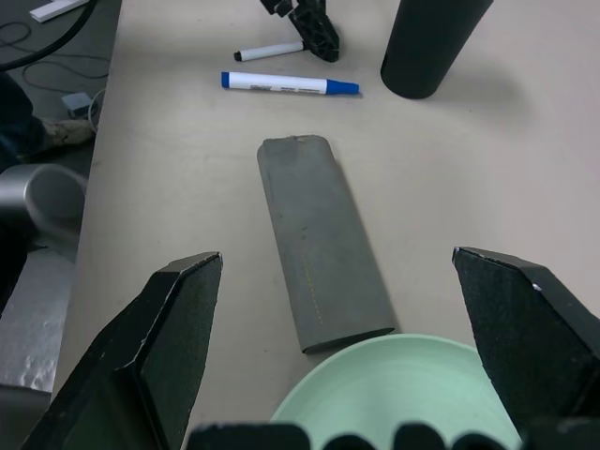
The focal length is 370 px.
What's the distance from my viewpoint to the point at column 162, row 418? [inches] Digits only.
2.6
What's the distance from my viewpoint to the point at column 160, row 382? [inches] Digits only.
2.5
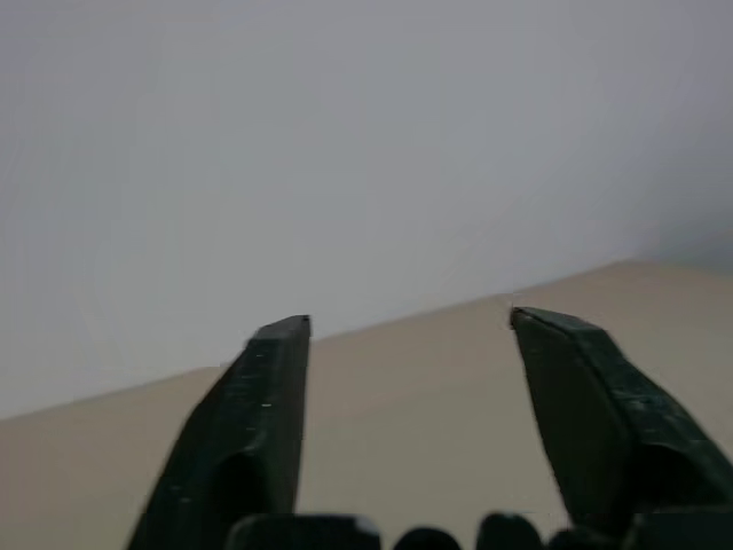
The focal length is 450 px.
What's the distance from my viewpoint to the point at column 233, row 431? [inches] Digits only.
2.4
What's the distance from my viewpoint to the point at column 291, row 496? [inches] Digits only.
2.9
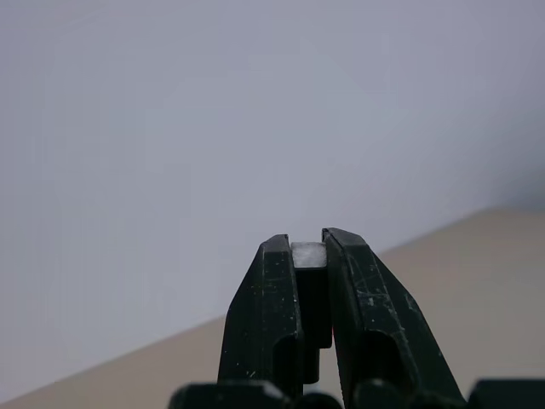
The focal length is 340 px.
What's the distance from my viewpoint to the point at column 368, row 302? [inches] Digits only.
2.5
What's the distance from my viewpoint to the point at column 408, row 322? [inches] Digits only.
2.4
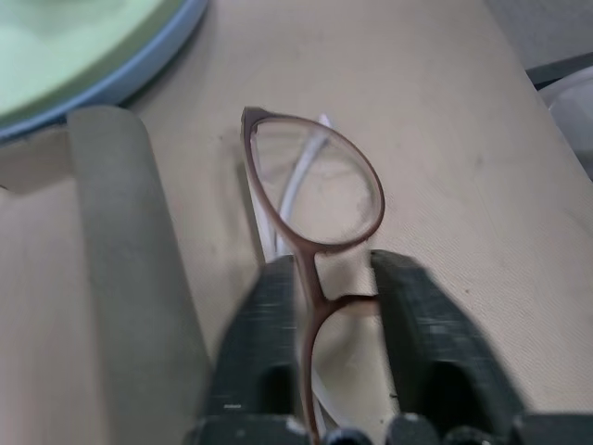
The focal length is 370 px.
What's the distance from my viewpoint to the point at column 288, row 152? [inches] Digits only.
5.6
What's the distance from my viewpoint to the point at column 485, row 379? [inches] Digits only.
2.3
